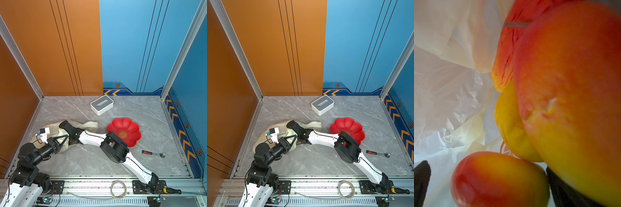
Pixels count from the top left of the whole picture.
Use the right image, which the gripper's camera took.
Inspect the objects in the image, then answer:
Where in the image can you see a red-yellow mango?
(498, 179)

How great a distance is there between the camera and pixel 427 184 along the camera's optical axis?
0.254 ft

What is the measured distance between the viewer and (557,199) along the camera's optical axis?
0.304ft

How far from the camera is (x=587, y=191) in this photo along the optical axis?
66 millimetres

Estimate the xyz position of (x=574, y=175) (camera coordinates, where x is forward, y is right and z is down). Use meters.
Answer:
(0.065, 0.026, 0.032)

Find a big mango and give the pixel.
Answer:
(588, 90)

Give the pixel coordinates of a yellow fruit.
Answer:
(509, 125)

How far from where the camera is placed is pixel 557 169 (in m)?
0.068

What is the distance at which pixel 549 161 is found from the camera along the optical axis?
6.9cm

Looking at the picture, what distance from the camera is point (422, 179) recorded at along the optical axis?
7.1 cm

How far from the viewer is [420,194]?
6.9 centimetres

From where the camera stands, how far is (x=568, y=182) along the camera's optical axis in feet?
0.235
